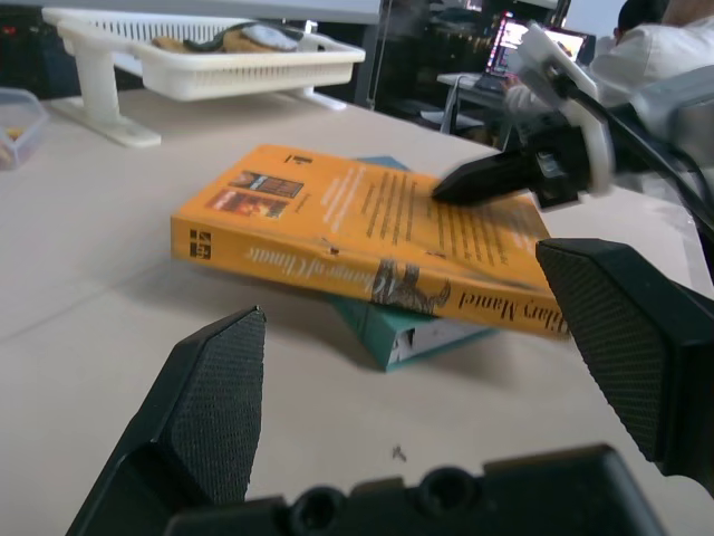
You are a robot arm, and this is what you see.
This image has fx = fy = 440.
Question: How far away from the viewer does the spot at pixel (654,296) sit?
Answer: 7.0 centimetres.

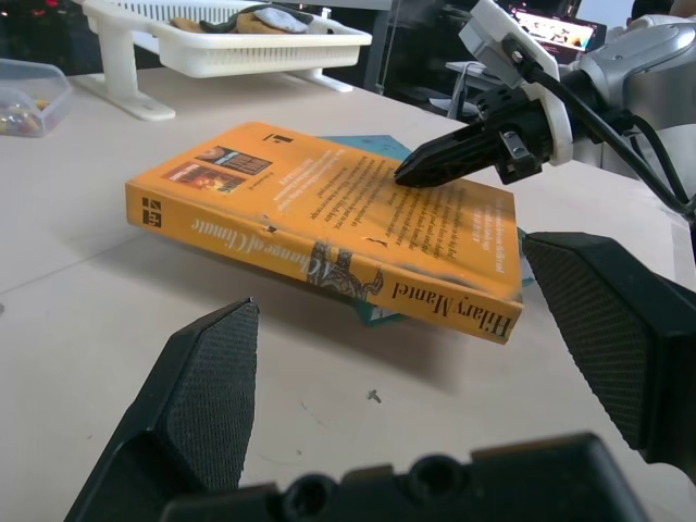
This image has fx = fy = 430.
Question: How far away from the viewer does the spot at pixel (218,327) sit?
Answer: 8.5 centimetres.

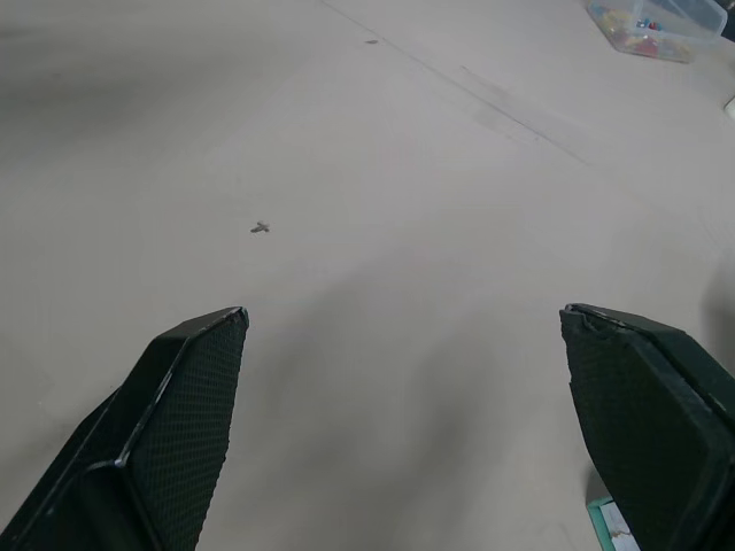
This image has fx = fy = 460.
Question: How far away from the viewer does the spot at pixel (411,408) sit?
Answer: 16.6 centimetres.

